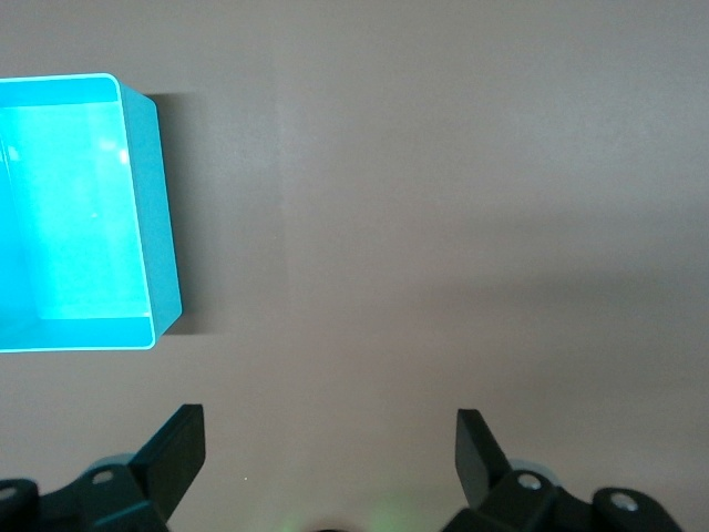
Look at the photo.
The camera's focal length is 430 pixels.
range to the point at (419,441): 65.5 centimetres.
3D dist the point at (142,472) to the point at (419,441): 59.8 centimetres.
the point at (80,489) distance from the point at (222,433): 61.4 centimetres.
